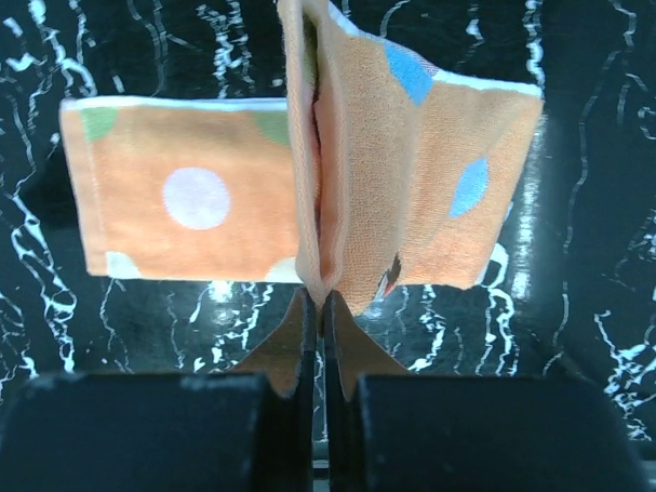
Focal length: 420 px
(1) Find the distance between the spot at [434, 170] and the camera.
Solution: 25.4cm
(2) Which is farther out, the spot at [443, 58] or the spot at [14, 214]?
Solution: the spot at [14, 214]
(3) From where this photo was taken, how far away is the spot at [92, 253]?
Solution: 29.8cm
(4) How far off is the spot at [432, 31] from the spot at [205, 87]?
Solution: 14.5cm
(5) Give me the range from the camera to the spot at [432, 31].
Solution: 25.5cm
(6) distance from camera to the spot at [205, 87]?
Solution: 26.8cm
